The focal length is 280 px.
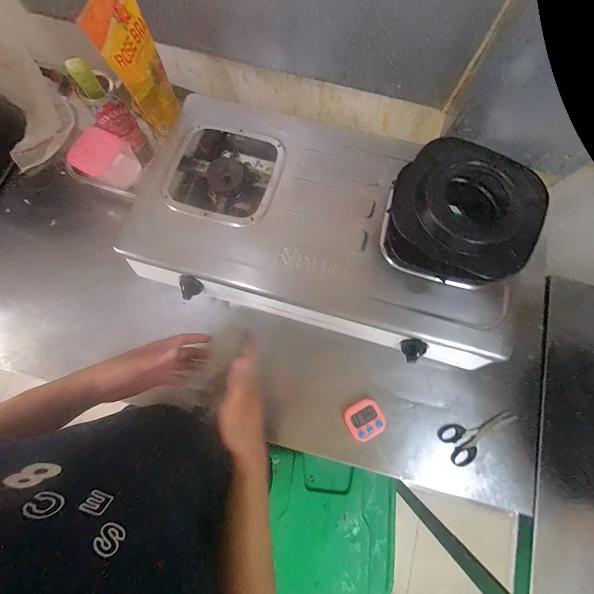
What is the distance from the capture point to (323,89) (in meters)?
0.721

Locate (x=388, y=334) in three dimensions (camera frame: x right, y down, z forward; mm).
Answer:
(160, 66, 490)

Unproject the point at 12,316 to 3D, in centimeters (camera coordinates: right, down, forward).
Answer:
(-58.2, 3.9, 57.1)

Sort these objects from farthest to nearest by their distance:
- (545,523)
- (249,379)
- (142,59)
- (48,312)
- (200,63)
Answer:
1. (200,63)
2. (545,523)
3. (48,312)
4. (142,59)
5. (249,379)

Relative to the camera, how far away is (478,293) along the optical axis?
18.18 inches

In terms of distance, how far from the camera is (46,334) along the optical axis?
562 millimetres

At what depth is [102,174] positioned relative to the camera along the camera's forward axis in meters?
0.587

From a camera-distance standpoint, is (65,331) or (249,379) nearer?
(249,379)

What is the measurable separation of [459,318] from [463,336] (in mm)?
29

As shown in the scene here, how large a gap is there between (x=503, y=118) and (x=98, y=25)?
2.483 feet

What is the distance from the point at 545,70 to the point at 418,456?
732 mm

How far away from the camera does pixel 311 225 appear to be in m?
0.501

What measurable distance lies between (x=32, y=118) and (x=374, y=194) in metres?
0.808

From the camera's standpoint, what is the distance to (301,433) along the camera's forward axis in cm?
58.0

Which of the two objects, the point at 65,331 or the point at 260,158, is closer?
the point at 65,331

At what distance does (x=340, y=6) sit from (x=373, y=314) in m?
0.650

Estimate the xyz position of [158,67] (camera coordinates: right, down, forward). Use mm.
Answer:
(-278, -462, 561)

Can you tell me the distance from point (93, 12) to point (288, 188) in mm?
397

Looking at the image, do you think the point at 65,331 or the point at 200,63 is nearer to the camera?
the point at 65,331

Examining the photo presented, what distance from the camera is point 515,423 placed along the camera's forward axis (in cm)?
51.5

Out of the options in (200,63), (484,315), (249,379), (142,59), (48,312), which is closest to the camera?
(249,379)

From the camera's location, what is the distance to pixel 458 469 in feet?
1.659

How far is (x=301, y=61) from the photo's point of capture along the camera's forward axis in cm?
68.3
